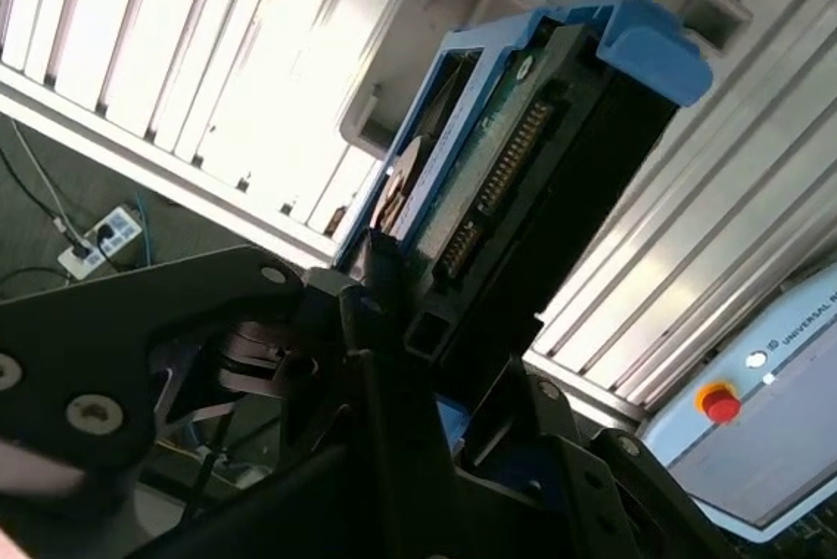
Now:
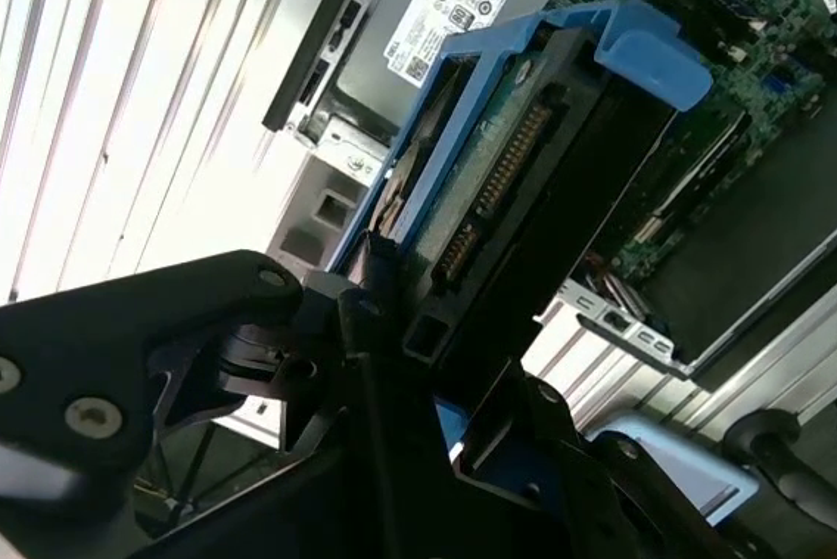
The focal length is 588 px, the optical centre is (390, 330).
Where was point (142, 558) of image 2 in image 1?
on the gripper
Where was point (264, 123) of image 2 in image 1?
out of view
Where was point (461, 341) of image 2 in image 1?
moved
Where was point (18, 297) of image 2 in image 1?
[58, 78]
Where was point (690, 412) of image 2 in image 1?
out of view
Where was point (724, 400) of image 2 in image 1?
out of view
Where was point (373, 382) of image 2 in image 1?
on the gripper
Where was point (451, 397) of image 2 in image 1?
moved
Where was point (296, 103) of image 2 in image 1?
out of view
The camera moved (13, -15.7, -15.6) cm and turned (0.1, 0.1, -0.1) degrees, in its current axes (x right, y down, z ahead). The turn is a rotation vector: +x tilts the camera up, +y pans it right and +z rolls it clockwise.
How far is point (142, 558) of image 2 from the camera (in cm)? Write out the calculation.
Same point in image 1: it moves with the camera, so can't triangulate
Depth: about 6.0 cm
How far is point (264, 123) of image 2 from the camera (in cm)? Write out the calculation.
Same point in image 1: out of view, so can't triangulate
Depth: about 33.1 cm
